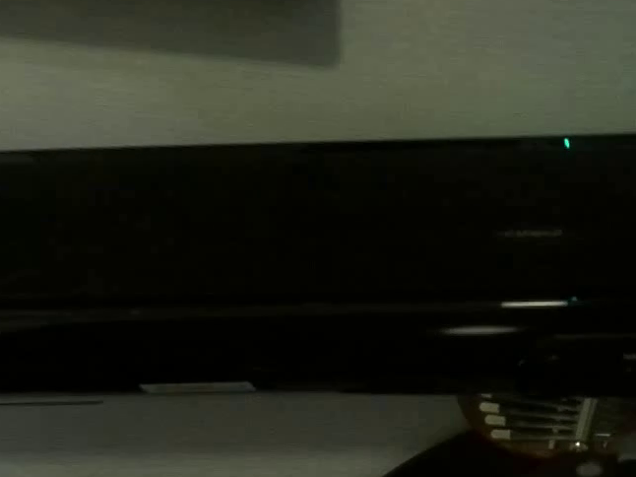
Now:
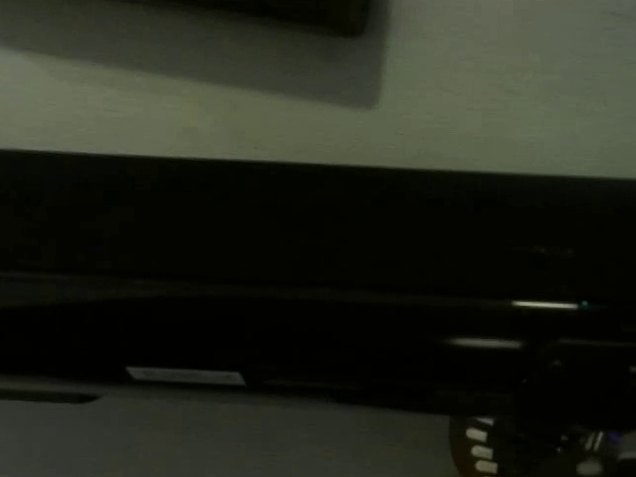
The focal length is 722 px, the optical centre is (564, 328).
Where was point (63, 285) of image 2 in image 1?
[59, 316]
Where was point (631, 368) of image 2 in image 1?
[624, 355]
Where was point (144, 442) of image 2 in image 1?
[161, 412]
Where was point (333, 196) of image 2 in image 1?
[310, 187]
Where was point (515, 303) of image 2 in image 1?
[504, 304]
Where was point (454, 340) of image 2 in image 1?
[451, 340]
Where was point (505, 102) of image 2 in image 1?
[473, 51]
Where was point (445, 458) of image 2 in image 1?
[455, 409]
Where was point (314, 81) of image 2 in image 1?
[269, 43]
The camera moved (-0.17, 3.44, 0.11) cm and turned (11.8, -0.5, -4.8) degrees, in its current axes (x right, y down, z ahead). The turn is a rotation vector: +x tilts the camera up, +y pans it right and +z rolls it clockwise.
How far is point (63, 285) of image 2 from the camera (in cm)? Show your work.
Same point in image 1: (59, 316)
Lens distortion: small
Without the rotation = (59, 316) rotated by (-11.8, 0.5, 4.8) degrees = (59, 423)
Disparity in y = 423 - 285 = 138 px
Pixels from centre = 423 - 328 = 95 px
Depth = (focal length · move down - pixels from centre · move ahead) / disparity = (722 · 3.44 - 95 · 0.11) / 138 = (2483.68 - 10.45) / 138 = 2473.23 / 138 = 17.9 cm
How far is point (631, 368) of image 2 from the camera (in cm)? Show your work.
Same point in image 1: (624, 355)
Lens distortion: small
Without the rotation = (624, 355) rotated by (-11.8, 0.5, 4.8) degrees = (623, 513)
Disparity in y = 513 - 368 = 145 px
Pixels from centre = 513 - 328 = 185 px
Depth = (focal length · move down - pixels from centre · move ahead) / disparity = (722 · 3.44 - 185 · 0.11) / 145 = (2483.68 - 20.35) / 145 = 2463.33 / 145 = 17.0 cm
